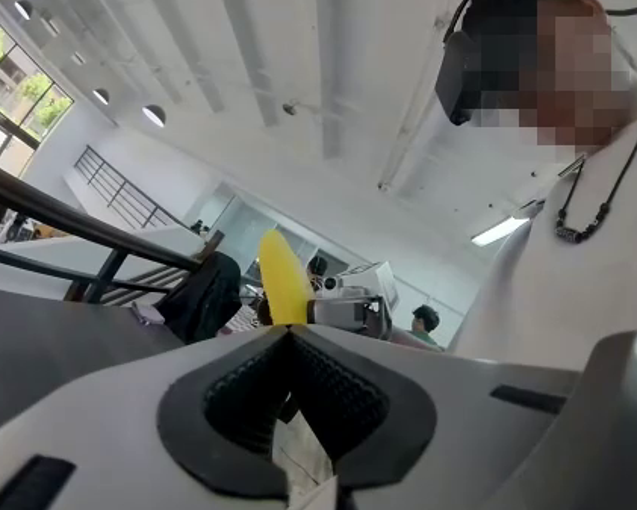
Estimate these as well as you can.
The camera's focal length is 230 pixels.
1. Camera distance of the point at (375, 273) (metres)? Answer in JSON.
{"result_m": 0.314}
2. i need the depth for the point at (407, 368)
Report lengths in metres. Answer in JSON.
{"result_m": 0.075}
3. Find which of the point at (112, 236) and the point at (341, 371) lies farther from the camera. Answer in JSON.
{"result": "point at (112, 236)"}
